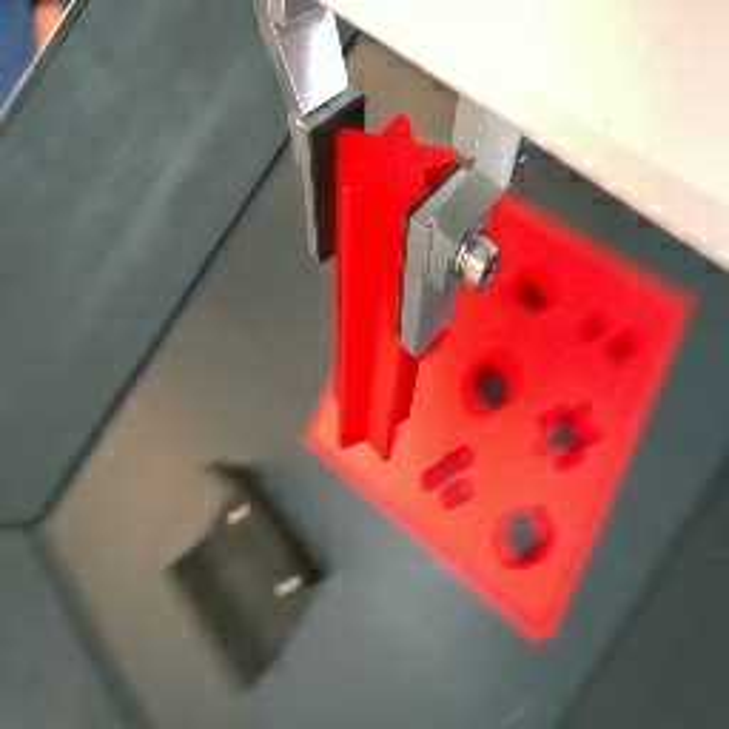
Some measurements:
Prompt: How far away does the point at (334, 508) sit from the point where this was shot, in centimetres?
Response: Approx. 44.3 cm.

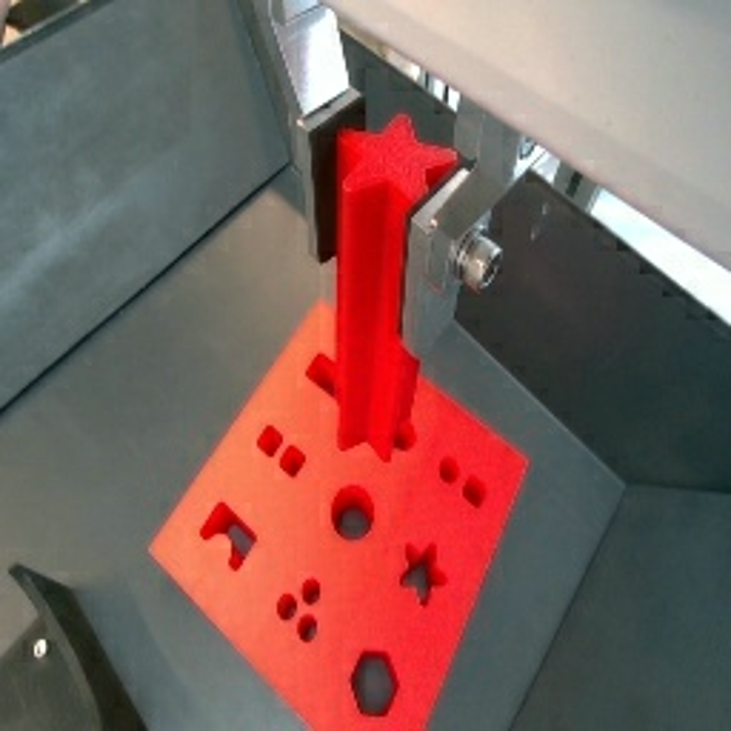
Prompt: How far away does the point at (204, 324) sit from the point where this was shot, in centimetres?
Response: Approx. 49.8 cm.

